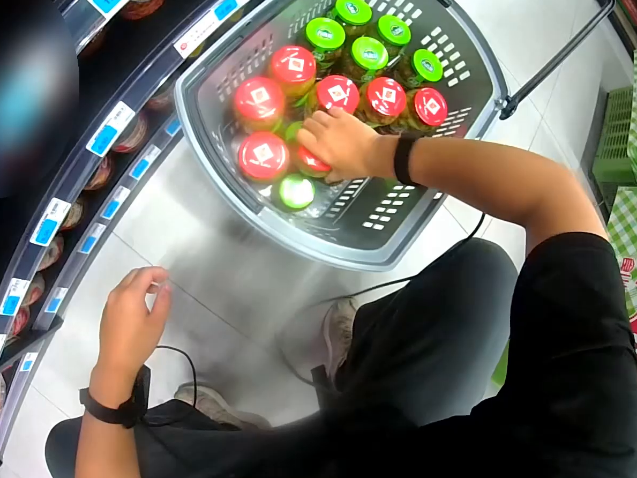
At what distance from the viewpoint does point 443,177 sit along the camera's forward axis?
1.124 ft

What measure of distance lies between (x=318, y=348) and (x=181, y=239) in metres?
0.438

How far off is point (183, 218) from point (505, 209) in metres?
0.660

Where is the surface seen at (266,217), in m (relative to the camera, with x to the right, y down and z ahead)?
(-0.060, -0.025, 0.382)

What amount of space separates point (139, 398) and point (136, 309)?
122 mm

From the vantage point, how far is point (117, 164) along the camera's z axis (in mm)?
533

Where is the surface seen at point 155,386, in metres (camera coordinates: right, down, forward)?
(-0.422, 0.391, 0.725)

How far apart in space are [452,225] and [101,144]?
873 millimetres

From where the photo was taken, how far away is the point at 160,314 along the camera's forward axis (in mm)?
341

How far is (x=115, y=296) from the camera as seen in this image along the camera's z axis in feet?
1.039

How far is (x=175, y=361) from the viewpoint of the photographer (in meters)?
0.727

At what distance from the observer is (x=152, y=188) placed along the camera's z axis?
71.9 cm

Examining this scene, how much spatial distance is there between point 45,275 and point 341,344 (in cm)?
70.9

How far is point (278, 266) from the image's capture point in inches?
31.36

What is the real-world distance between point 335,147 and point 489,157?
0.212 m

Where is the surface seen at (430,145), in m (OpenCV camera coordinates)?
(0.132, -0.107, 0.354)

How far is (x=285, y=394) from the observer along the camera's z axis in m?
0.818

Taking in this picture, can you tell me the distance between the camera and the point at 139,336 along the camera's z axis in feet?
1.007
